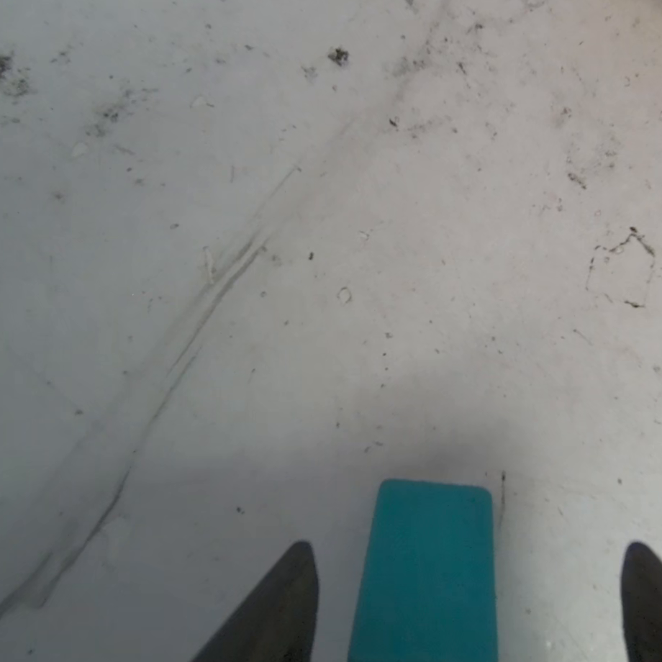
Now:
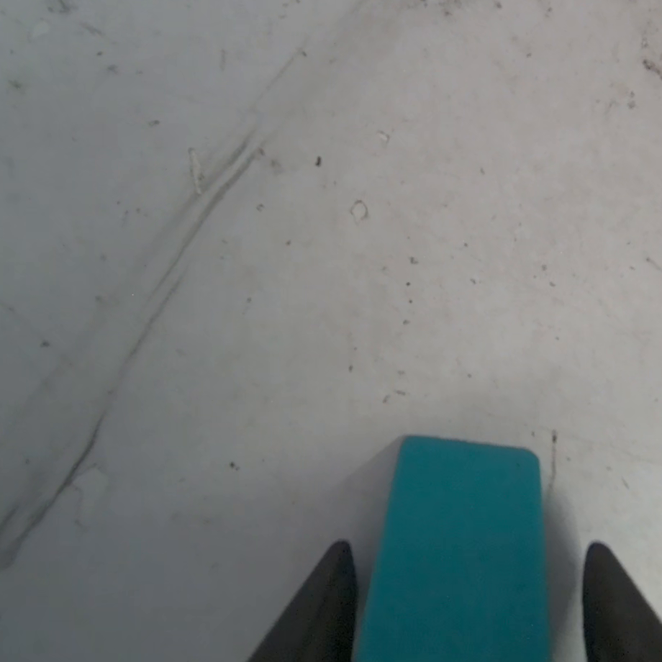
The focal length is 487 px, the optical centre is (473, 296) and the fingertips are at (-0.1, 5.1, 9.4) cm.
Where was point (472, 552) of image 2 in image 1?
[437, 568]
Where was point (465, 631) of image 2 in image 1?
[432, 627]
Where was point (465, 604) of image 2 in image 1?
[432, 608]
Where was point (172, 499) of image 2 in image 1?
[187, 540]
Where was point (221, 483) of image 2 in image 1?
[230, 526]
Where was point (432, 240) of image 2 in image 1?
[403, 318]
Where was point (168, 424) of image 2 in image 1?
[184, 477]
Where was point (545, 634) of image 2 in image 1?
[494, 629]
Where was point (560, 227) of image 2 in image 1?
[505, 305]
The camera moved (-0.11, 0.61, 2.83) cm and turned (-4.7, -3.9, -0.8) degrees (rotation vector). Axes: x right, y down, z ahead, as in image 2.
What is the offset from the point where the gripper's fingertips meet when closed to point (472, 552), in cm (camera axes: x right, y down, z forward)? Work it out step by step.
In image 1: (437, 568)
Lens distortion: small, but non-square pixels can throw off triangulation
Depth by eye ≈ 8.3 cm
Right of the camera ≈ 0.0 cm
Down from the camera ≈ 4.1 cm
Offset = (right, down, depth) − fingertips = (0.0, 4.1, 8.3) − (-0.1, 5.1, 9.4) = (0.1, -1.0, -1.1) cm
Would the fingertips close on that exact spot? maybe
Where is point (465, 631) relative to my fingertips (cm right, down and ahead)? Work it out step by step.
In image 1: (432, 627)
Lens distortion: small, but non-square pixels can throw off triangulation
Depth by eye ≈ 7.5 cm
Right of the camera ≈ -0.1 cm
Down from the camera ≈ 4.9 cm
Offset = (right, down, depth) − fingertips = (-0.1, 4.9, 7.5) − (-0.1, 5.1, 9.4) = (0.0, -0.2, -1.9) cm
Would the fingertips close on that exact spot? maybe
